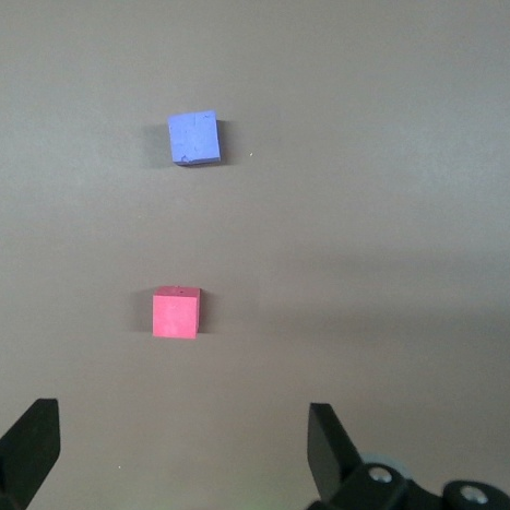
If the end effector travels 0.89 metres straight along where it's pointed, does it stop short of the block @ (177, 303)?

No.

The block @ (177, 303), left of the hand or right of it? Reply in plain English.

To grasp the block @ (177, 303), the jaws have to slide left.

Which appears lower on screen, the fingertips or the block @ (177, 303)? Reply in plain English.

The fingertips are lower in the image.

